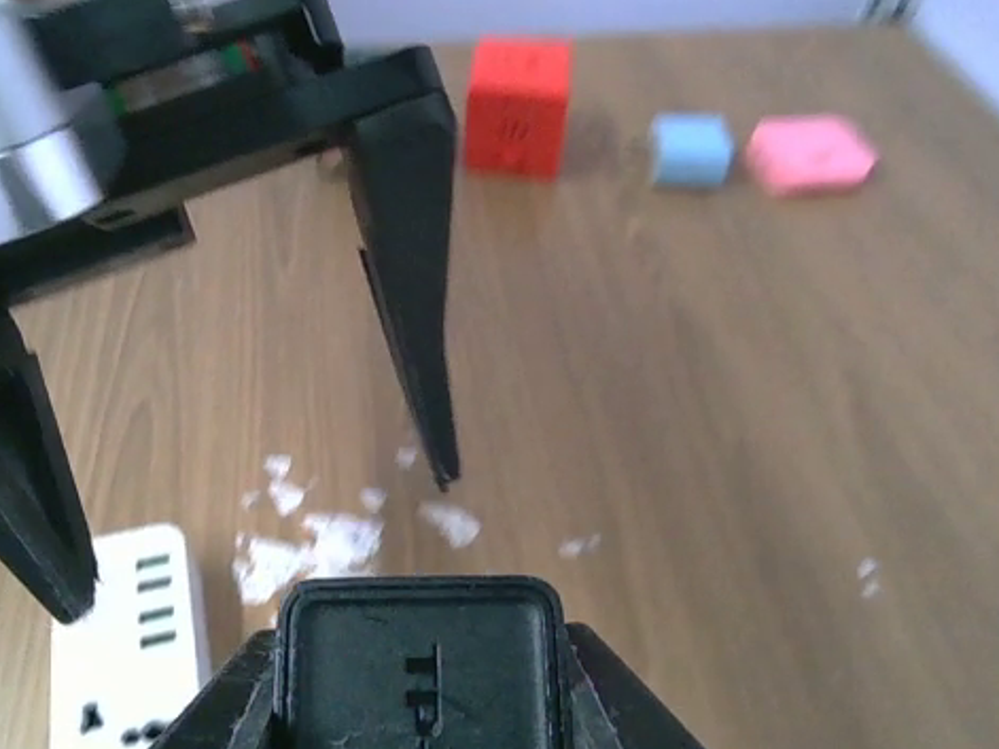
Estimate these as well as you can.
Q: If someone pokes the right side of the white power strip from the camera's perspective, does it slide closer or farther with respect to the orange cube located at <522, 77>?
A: farther
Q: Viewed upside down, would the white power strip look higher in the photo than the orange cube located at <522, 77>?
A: yes
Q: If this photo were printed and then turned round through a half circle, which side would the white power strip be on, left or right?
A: right
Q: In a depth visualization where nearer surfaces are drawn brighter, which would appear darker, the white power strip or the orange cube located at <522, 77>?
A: the orange cube
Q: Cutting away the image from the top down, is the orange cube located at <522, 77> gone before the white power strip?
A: yes
